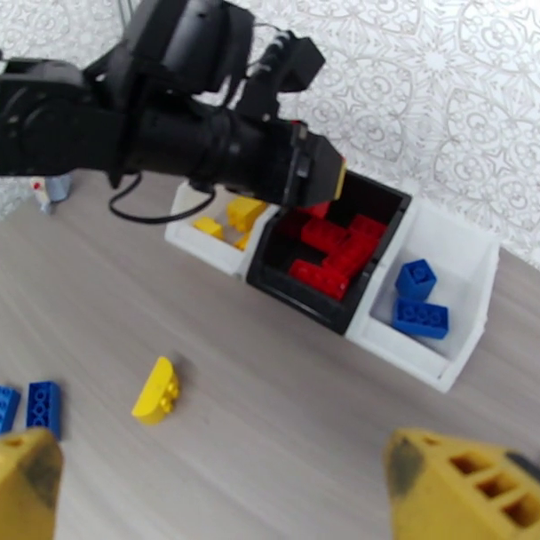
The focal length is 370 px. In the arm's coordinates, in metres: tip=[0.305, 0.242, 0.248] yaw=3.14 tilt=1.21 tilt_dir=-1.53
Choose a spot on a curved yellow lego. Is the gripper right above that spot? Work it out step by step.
Curved yellow lego: at (154, 403)
Going straight down, the gripper lands at: (261, 513)
Offset right in the picture ≈ -0.090 m
Offset up in the picture ≈ 0.100 m
Picture right, in the arm's axes = (cos(yaw), sin(yaw)) = (cos(3.14), sin(3.14)) = (-1.000, 0.002)
Picture up, in the arm's axes = (-sin(yaw), cos(yaw)) = (-0.002, -1.000)
Move = offset right · picture right + offset up · picture up = -0.090 · (-1.000, 0.002) + 0.100 · (-0.002, -1.000) = (0.090, -0.100) m
New position = tip + move = (0.305, 0.242) + (0.090, -0.100) = (0.395, 0.142) m
Length of the move = √(0.090² + (-0.100)²) = 0.135 m
Lined up (within 0.02 m)? 0.135 ≥ 0.02, so no
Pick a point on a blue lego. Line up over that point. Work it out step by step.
Blue lego: at (3, 400)
Going straight down, the gripper lands at: (261, 513)
Offset right in the picture ≈ -0.273 m
Offset up in the picture ≈ 0.096 m
Picture right, in the arm's axes = (cos(yaw), sin(yaw)) = (cos(3.14), sin(3.14)) = (-1.000, 0.002)
Picture up, in the arm's axes = (-sin(yaw), cos(yaw)) = (-0.002, -1.000)
Move = offset right · picture right + offset up · picture up = -0.273 · (-1.000, 0.002) + 0.096 · (-0.002, -1.000) = (0.273, -0.097) m
New position = tip + move = (0.305, 0.242) + (0.273, -0.097) = (0.578, 0.145) m
Length of the move = √(0.273² + (-0.097)²) = 0.290 m
Already lined up (within 0.02 m)? 0.290 ≥ 0.02, so no
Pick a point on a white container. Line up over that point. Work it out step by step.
White container: at (460, 251)
Going straight down, the gripper lands at: (261, 513)
Offset right in the picture ≈ 0.257 m
Offset up in the picture ≈ 0.243 m
Picture right, in the arm's axes = (cos(yaw), sin(yaw)) = (cos(3.14), sin(3.14)) = (-1.000, 0.002)
Picture up, in the arm's axes = (-sin(yaw), cos(yaw)) = (-0.002, -1.000)
Move = offset right · picture right + offset up · picture up = 0.257 · (-1.000, 0.002) + 0.243 · (-0.002, -1.000) = (-0.257, -0.242) m
New position = tip + move = (0.305, 0.242) + (-0.257, -0.242) = (0.048, 0.000) m
Length of the move = √((-0.257)² + (-0.242)²) = 0.353 m
Already lined up (within 0.02 m)? 0.353 ≥ 0.02, so no
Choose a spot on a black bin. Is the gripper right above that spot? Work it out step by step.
Black bin: at (367, 197)
Going straight down, the gripper lands at: (261, 513)
Offset right in the picture ≈ 0.150 m
Offset up in the picture ≈ 0.324 m
Picture right, in the arm's axes = (cos(yaw), sin(yaw)) = (cos(3.14), sin(3.14)) = (-1.000, 0.002)
Picture up, in the arm's axes = (-sin(yaw), cos(yaw)) = (-0.002, -1.000)
Move = offset right · picture right + offset up · picture up = 0.150 · (-1.000, 0.002) + 0.324 · (-0.002, -1.000) = (-0.151, -0.324) m
New position = tip + move = (0.305, 0.242) + (-0.151, -0.324) = (0.154, -0.082) m
Length of the move = √((-0.151)² + (-0.324)²) = 0.357 m
Lined up (within 0.02 m)? 0.357 ≥ 0.02, so no
